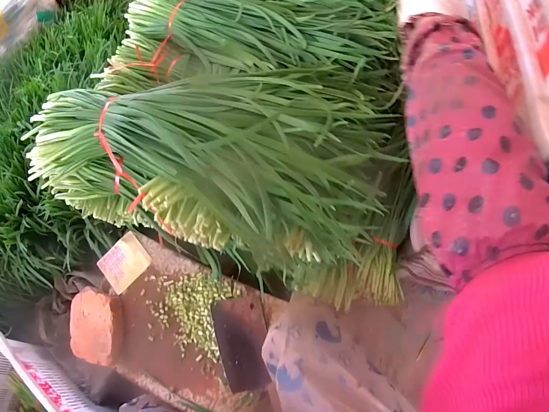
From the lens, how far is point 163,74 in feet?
1.650

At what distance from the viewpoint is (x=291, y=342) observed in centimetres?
42.8

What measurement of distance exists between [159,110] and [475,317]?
0.362m

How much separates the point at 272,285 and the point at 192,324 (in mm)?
187

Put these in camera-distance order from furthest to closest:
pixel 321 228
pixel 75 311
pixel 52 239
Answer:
pixel 52 239, pixel 75 311, pixel 321 228

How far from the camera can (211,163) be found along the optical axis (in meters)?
0.328

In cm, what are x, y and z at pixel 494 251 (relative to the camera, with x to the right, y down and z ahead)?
(12.8, 2.8, 14.7)

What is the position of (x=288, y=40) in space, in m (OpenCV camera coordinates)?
(0.017, -0.255, 0.432)

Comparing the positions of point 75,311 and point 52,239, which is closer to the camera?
point 75,311

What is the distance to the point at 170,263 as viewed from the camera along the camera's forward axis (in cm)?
64.8

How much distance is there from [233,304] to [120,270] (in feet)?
0.908

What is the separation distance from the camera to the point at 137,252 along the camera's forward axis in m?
0.654

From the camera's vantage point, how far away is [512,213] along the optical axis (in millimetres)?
135

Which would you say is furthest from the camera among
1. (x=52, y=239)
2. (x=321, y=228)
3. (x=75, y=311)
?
(x=52, y=239)

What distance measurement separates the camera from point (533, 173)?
0.144m

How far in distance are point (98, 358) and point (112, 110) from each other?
1.581 ft

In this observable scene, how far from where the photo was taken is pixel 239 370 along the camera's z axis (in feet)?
1.801

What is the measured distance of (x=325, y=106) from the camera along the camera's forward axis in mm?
367

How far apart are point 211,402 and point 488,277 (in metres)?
0.582

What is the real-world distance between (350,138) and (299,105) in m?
0.081

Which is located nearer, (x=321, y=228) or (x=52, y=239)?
(x=321, y=228)

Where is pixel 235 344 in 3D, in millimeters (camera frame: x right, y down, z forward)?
(-81, 272, 565)
